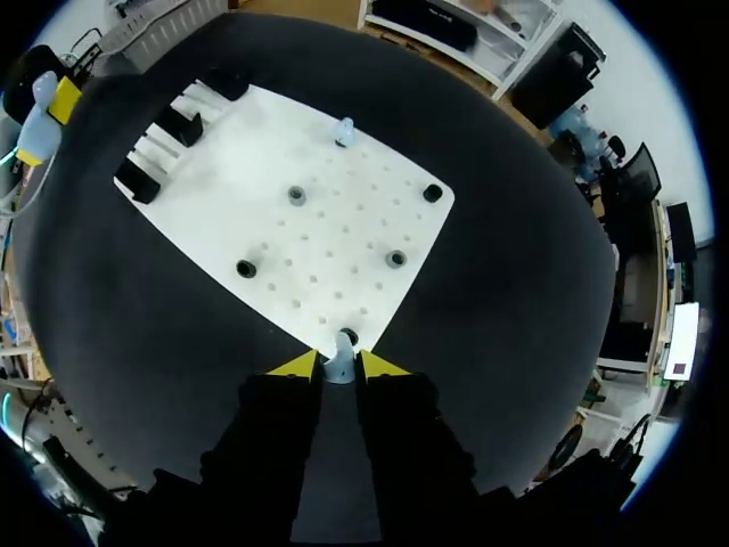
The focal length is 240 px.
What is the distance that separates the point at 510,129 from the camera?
0.210m

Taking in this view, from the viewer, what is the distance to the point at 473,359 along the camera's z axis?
6.81 inches

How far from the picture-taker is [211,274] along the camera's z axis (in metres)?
0.155

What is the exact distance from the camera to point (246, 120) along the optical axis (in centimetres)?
17.0

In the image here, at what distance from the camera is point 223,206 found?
161 millimetres

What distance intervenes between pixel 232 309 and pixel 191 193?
10.0 centimetres

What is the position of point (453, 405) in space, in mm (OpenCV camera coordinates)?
(89, 118, 167)

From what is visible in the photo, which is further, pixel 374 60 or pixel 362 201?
pixel 374 60

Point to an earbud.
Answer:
(340, 367)

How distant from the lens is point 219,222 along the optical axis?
0.522ft

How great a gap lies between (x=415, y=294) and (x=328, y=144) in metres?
0.135

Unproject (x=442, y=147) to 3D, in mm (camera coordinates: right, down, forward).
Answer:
(86, -109, 191)

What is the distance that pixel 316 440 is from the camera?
0.502 feet

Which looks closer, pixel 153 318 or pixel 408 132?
pixel 153 318

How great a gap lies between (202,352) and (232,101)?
22.4 centimetres

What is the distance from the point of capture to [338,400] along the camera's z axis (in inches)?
6.26

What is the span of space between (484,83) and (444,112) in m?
1.726

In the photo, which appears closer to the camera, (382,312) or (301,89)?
(382,312)
